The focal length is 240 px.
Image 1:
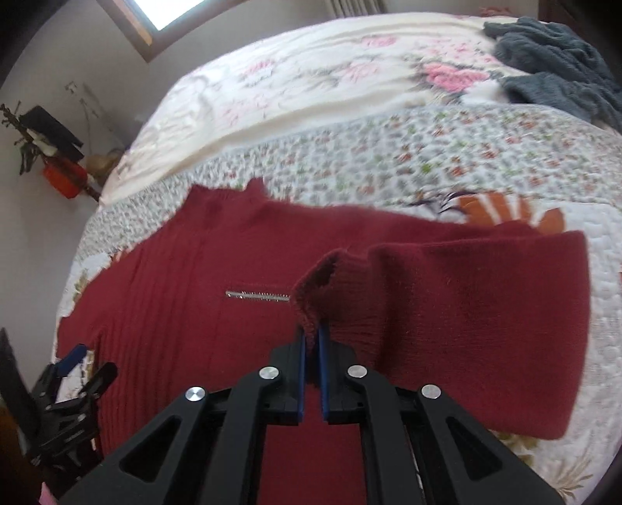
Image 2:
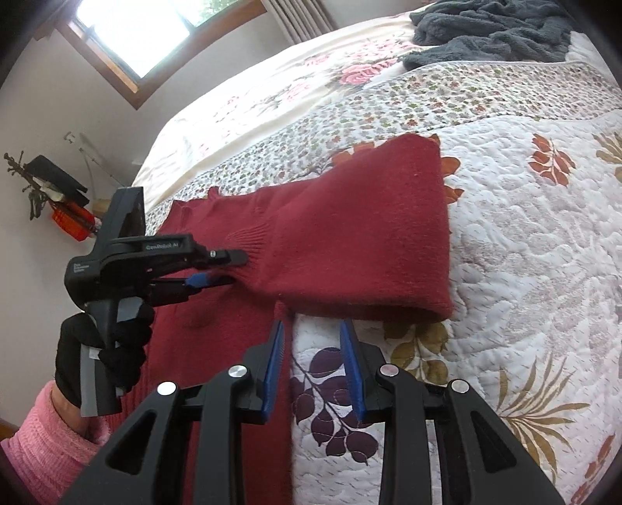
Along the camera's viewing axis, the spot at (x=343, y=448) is thirteen centimetres out.
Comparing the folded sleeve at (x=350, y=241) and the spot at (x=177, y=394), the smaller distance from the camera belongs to the spot at (x=177, y=394).
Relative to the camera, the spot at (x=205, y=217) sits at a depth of thirty-seven centimetres.
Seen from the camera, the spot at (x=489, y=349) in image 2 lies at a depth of twelve centimetres.
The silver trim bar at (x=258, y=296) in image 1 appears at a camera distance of twenty-two centimetres.
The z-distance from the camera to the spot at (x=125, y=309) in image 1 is twenty-nine centimetres.
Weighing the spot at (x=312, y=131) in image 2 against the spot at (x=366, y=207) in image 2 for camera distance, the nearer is the spot at (x=366, y=207) in image 2.
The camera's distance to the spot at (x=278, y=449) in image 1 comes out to fifteen centimetres.
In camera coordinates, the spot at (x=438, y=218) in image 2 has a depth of fourteen centimetres.
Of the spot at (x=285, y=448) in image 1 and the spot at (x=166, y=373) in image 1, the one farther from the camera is the spot at (x=166, y=373) in image 1.
